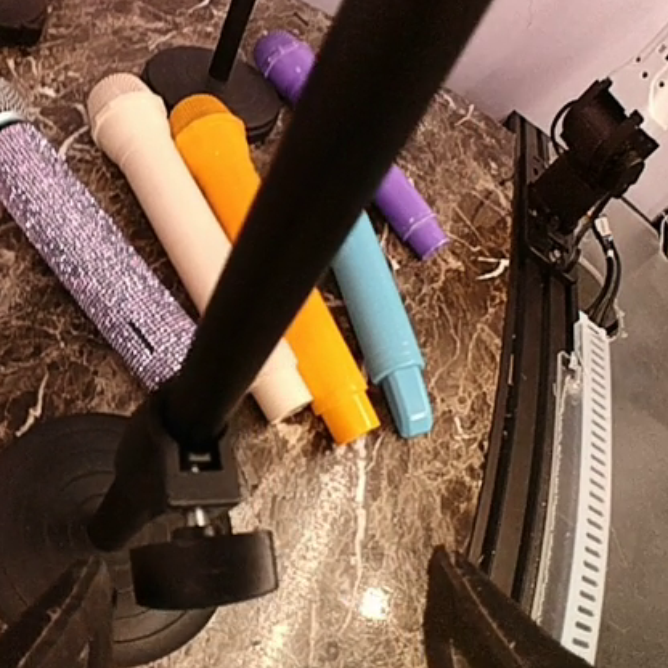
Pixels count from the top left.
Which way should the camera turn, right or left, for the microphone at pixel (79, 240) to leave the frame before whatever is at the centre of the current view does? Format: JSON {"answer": "right"}
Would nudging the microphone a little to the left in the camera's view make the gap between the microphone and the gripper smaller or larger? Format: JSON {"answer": "larger"}
